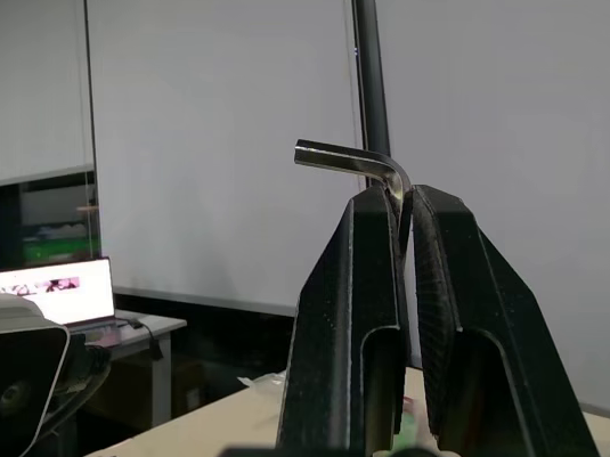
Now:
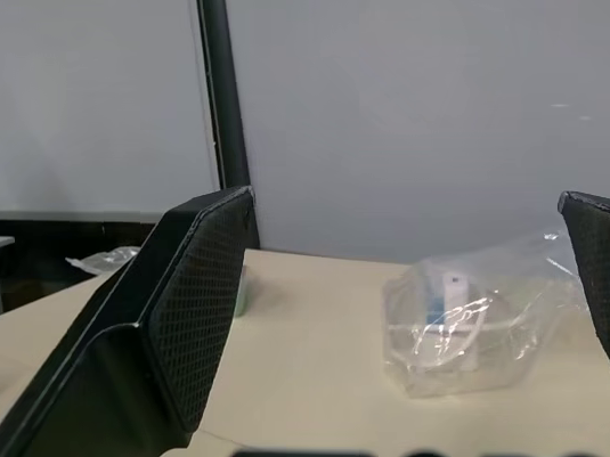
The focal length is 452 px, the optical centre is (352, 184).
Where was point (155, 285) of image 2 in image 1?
on the gripper
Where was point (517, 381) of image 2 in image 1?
out of view
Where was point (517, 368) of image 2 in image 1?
out of view
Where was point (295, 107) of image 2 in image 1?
[482, 207]
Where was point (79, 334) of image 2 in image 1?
on the gripper
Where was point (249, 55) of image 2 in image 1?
[433, 154]
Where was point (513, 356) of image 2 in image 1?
out of view
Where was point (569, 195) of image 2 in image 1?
on the gripper
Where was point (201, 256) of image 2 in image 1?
on the gripper
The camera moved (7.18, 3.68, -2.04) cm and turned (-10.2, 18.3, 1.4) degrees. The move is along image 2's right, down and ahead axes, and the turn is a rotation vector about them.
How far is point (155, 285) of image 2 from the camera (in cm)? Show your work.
Same point in image 1: it moves with the camera, so can't triangulate
Estimated depth: about 6.1 cm
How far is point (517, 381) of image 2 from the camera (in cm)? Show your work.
Same point in image 1: out of view, so can't triangulate
Estimated depth: about 33.6 cm
